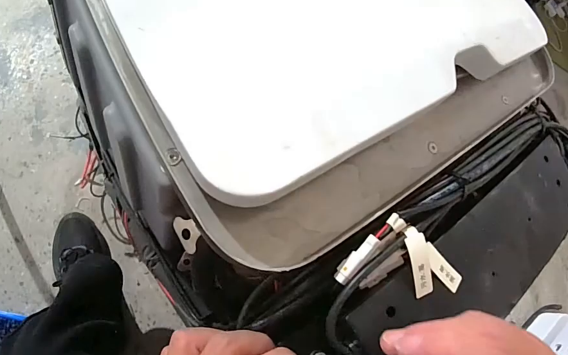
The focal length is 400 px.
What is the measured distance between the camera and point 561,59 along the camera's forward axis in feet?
5.167

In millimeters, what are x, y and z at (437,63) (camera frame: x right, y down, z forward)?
(87, -67, 212)

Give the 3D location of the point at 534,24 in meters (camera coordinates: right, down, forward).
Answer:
(0.228, -0.150, 0.299)

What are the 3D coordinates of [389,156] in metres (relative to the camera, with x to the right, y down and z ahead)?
(0.066, -0.014, 0.245)

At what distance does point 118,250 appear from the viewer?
726mm

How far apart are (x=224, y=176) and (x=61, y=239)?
0.640m

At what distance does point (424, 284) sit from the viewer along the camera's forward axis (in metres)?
0.215

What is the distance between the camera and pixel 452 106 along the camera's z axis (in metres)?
0.285

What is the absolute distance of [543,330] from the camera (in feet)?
2.787

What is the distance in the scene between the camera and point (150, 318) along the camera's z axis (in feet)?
2.300

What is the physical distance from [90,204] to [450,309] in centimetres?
71.5

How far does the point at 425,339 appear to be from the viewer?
5.35 inches

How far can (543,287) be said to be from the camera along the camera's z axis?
103.3cm

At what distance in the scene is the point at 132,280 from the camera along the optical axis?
2.359ft

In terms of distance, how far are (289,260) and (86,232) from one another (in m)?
0.620
